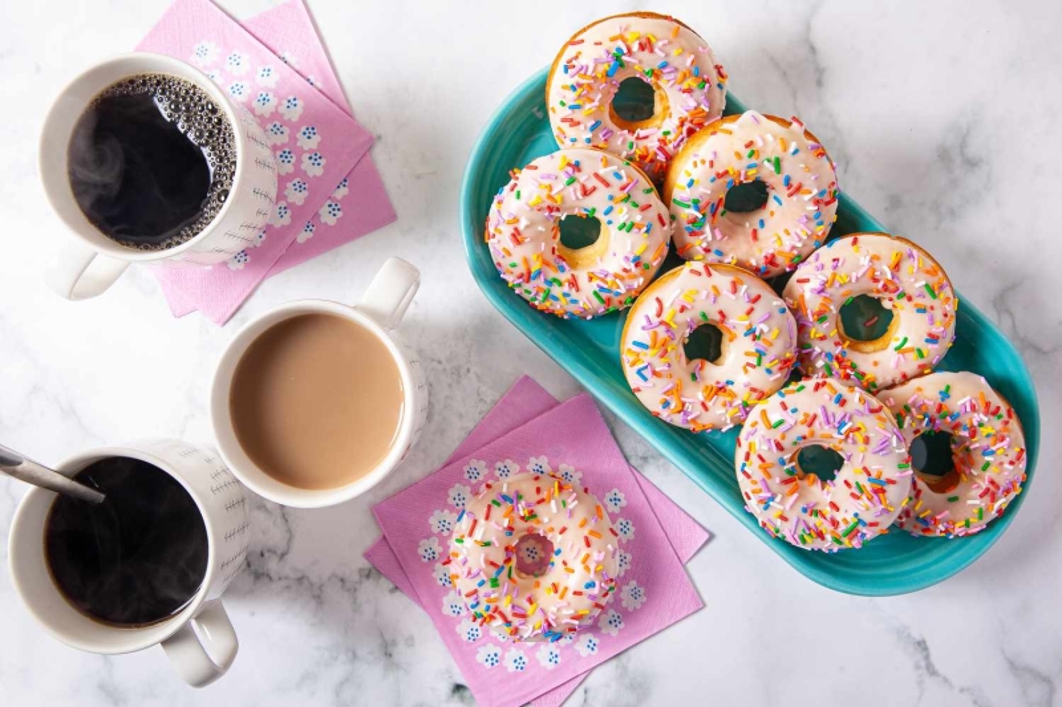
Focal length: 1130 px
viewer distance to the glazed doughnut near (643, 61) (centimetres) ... 50.3
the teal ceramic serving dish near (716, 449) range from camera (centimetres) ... 53.9
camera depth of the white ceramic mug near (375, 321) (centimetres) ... 48.3
